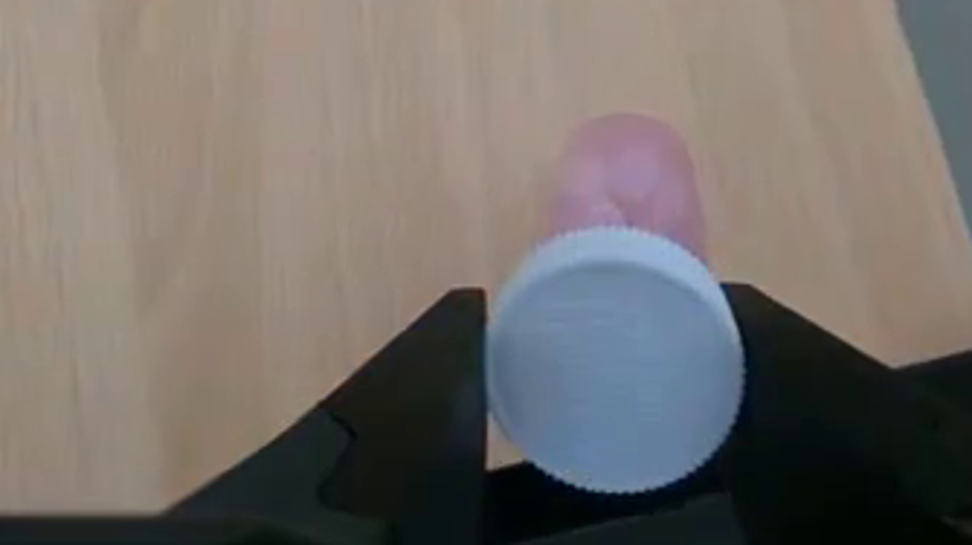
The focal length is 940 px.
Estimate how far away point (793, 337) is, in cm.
8.8
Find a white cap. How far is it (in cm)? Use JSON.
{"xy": [610, 329], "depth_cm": 9.7}
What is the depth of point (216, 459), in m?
0.16
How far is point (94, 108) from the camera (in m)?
0.17
